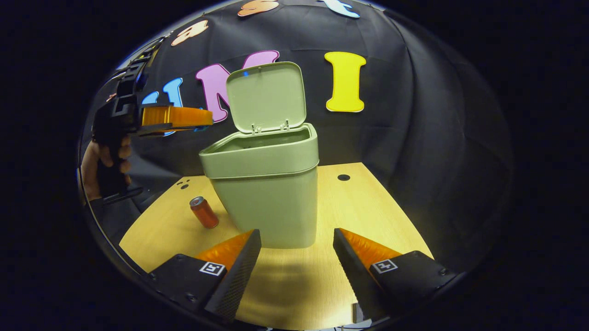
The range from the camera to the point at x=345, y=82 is 43.2 centimeters.
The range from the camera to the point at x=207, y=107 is 48.2 centimeters.
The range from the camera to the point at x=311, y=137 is 20.8 centimeters.
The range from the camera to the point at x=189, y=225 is 40.8 centimeters.
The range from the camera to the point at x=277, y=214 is 25.8 centimeters.
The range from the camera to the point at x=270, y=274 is 26.1 centimeters.
